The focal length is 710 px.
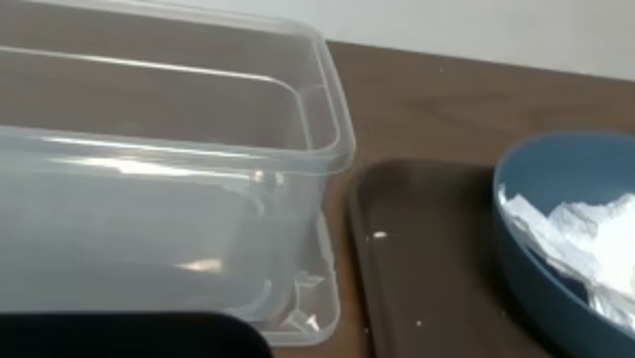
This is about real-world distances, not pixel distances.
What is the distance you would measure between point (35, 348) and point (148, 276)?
0.208 ft

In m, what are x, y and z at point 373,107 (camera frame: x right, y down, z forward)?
(0.042, -0.054, 0.526)

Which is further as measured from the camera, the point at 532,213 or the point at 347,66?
the point at 347,66

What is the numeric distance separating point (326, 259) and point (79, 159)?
14.9 cm

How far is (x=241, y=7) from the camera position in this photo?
1.930ft

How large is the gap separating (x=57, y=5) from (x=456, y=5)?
362mm

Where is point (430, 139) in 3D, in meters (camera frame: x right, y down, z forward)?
(0.080, -0.028, 0.499)

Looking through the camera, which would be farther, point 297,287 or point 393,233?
point 393,233

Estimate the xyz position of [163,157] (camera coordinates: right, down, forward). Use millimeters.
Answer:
(-56, -8, 258)

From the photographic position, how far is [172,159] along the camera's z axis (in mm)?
259

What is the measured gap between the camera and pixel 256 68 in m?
0.362

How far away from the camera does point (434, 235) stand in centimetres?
40.7

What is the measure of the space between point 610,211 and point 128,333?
0.888 feet

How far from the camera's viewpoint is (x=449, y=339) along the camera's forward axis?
1.116 ft

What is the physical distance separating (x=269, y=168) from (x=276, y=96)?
0.105 metres

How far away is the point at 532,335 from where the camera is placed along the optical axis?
353 mm

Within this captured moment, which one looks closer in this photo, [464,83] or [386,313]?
[386,313]

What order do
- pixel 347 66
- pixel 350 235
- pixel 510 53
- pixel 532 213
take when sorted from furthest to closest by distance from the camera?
pixel 510 53
pixel 347 66
pixel 350 235
pixel 532 213

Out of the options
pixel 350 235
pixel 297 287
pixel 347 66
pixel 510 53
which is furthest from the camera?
pixel 510 53

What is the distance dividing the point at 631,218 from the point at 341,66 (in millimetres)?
266

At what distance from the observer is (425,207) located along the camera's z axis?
0.428m

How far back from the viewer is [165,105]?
37.7cm

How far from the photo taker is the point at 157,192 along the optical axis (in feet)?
0.887
